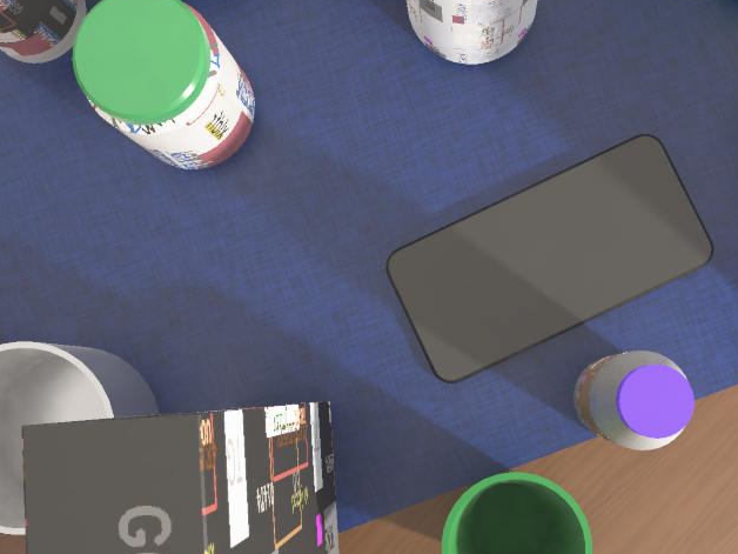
Between the mug seen at <11, 401> and the bottle seen at <633, 399>, the one that comes first in depth is the bottle.
Along the camera's viewing axis, the spot at pixel <12, 439> is 25.0 inches out.
From the lens, the phone seen at <549, 258> is about 24.1 inches away.
The image puts the spot at pixel <66, 507> at a depth of 13.0 inches.
The estimated distance from the mug seen at <11, 401> to the phone seen at <549, 258> is 11.8 inches.
Looking through the camera, the spot at pixel <623, 496> is about 23.9 inches away.
